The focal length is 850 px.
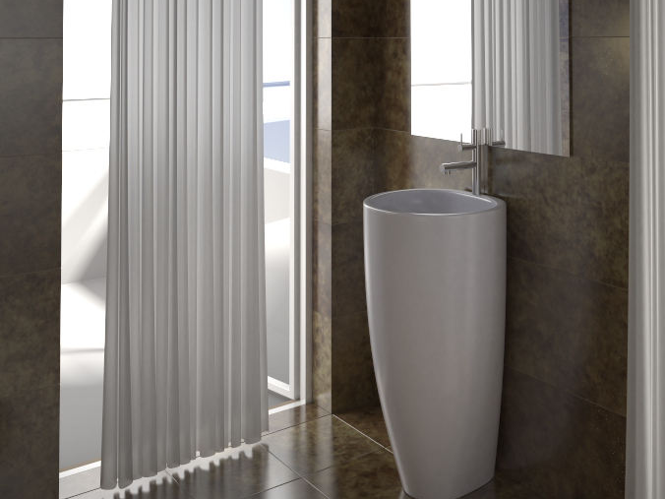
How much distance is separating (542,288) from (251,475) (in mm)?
1138

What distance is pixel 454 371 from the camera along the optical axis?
2701 mm

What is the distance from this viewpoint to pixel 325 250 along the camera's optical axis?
11.2ft

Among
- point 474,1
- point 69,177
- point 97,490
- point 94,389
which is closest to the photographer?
point 474,1

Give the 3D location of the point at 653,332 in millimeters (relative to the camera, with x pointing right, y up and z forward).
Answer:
(863, -219, 2374)

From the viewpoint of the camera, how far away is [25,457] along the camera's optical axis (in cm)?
290

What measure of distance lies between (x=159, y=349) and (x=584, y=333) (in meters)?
1.36

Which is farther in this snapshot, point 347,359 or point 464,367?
point 347,359

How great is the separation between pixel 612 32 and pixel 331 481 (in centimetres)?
169

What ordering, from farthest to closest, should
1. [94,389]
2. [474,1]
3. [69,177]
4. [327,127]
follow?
[69,177] > [94,389] > [327,127] > [474,1]

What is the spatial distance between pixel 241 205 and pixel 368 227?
58 cm

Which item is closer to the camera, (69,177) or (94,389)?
(94,389)

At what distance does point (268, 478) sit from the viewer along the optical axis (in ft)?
10.1

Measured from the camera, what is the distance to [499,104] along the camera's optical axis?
9.04ft

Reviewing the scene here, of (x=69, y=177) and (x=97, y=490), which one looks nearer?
(x=97, y=490)

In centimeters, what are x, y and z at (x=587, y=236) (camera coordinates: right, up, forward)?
(75, 3, 255)

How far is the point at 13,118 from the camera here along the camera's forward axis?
264cm

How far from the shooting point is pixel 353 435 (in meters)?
3.35

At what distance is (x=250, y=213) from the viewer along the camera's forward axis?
3.09 m

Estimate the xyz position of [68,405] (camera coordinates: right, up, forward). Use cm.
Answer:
(-104, -58, 374)

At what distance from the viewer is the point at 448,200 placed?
2.96 metres

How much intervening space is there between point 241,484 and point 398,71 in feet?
4.86

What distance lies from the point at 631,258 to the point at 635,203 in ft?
0.50
